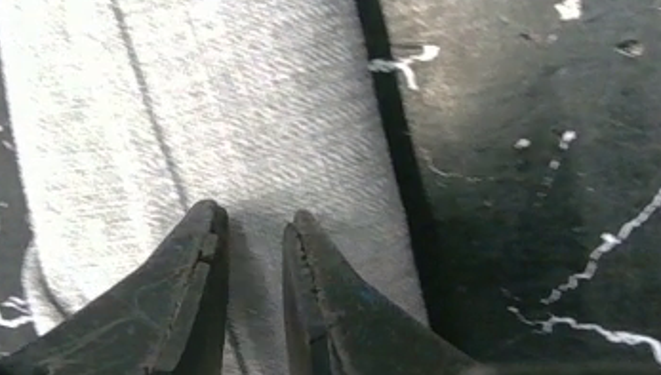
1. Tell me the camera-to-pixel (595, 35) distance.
160 mm
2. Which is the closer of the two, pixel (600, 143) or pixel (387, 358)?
pixel (387, 358)
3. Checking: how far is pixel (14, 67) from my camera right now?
171 mm
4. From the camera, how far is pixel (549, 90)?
165 mm
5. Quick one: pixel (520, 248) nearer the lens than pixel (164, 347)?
no
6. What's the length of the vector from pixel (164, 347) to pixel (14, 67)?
108 mm
